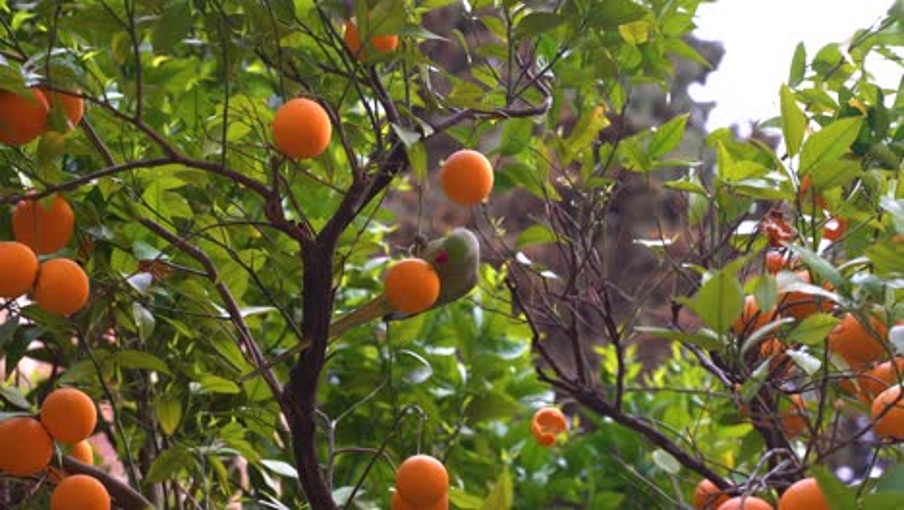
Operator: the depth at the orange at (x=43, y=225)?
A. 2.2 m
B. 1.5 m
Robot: A.
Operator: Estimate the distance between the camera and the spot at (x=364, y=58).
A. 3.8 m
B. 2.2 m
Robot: B.
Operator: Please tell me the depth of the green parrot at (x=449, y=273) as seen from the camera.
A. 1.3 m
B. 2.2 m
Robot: B.
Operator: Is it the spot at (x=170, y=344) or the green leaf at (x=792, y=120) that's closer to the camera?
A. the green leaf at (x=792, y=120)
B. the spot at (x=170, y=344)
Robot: A.
